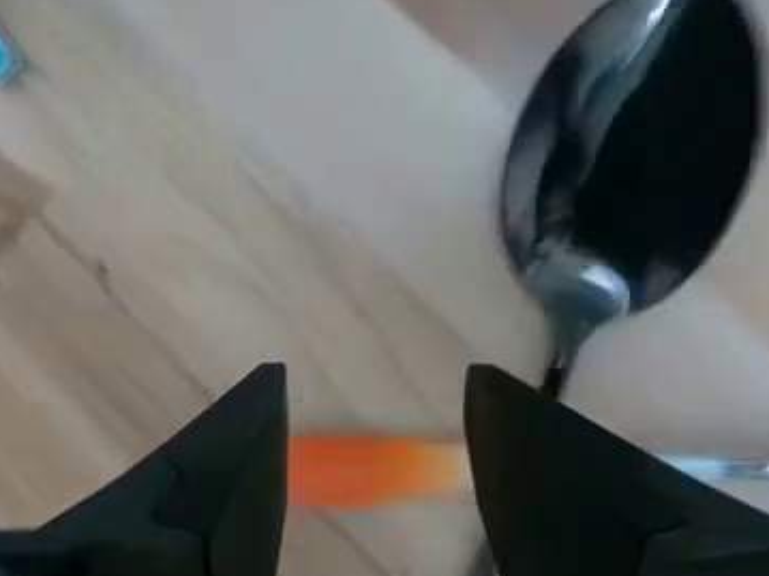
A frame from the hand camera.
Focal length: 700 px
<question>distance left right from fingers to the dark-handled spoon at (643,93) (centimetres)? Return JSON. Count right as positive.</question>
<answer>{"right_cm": 4.7}</answer>
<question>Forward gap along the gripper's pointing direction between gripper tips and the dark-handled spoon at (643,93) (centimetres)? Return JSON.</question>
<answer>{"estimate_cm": 2.9}</answer>
